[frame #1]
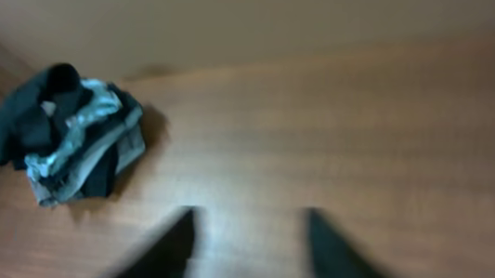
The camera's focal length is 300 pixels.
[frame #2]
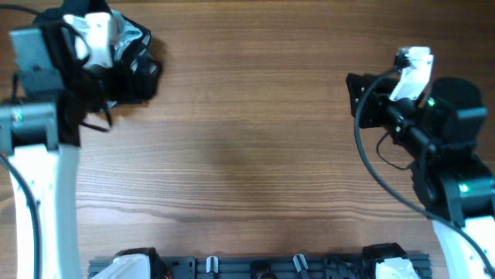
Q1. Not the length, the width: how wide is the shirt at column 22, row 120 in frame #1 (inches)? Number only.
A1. 8.4

